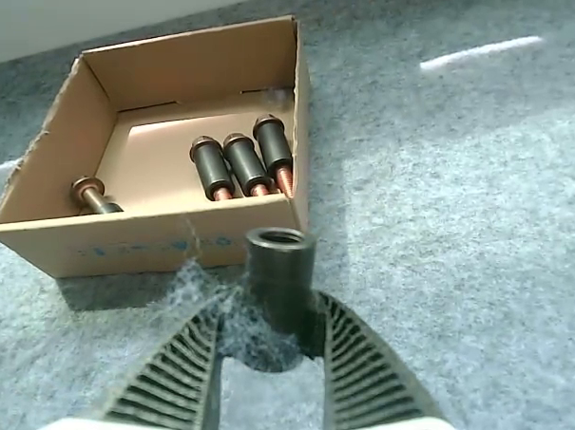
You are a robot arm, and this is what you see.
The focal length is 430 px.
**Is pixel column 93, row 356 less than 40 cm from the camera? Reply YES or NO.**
YES

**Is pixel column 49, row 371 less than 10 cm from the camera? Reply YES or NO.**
NO

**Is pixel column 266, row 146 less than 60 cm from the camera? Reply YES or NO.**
YES

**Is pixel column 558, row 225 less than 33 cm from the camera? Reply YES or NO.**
YES

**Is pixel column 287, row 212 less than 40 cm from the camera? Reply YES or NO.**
YES

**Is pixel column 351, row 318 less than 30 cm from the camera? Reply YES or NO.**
YES

